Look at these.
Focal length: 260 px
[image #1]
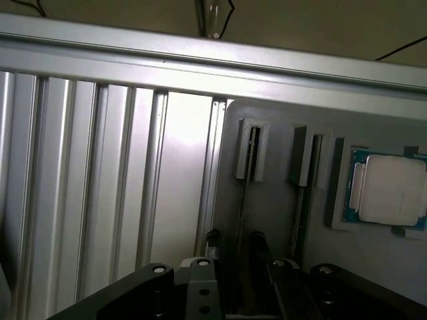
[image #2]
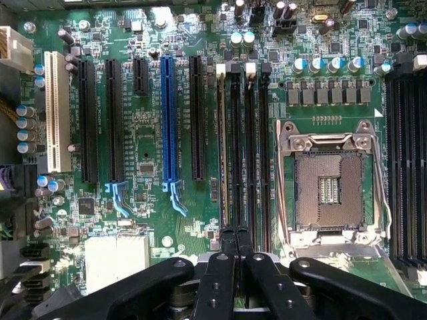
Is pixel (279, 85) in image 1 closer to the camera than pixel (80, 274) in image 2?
Yes
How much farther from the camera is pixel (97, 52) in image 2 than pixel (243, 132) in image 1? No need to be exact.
0.04 meters
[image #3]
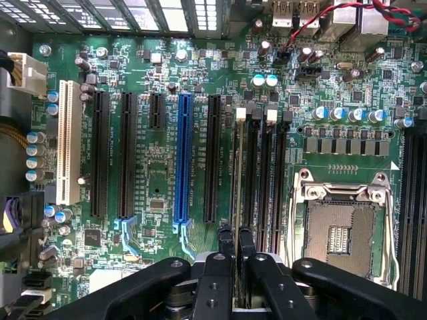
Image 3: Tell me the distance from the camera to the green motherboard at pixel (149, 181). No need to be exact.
About 0.20 meters
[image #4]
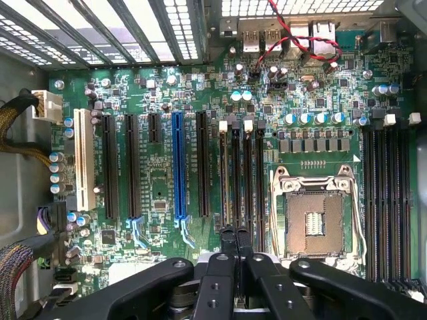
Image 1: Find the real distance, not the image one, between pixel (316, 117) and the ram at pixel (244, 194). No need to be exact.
About 0.07 meters
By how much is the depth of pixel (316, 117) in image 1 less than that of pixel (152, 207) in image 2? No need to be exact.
0.03 meters
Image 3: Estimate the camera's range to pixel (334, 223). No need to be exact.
About 0.19 meters
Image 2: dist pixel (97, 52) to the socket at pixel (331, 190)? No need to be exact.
About 0.20 meters
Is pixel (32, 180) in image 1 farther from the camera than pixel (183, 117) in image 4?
No
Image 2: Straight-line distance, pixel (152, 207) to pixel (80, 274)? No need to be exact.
About 0.08 meters
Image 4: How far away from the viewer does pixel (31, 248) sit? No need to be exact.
About 0.16 meters
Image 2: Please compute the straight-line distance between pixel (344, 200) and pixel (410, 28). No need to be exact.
About 0.13 meters
